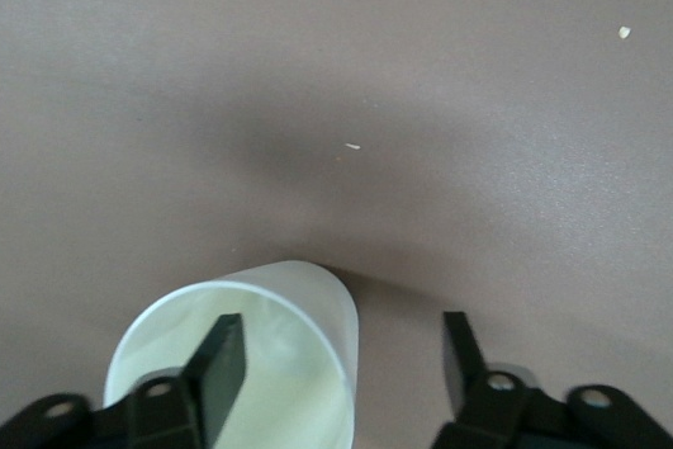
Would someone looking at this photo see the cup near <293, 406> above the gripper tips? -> no
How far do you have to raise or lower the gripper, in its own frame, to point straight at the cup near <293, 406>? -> down 47 mm
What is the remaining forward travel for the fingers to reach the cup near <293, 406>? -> 30 mm
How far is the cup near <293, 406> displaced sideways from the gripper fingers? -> left 22 mm
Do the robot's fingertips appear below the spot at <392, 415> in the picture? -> no
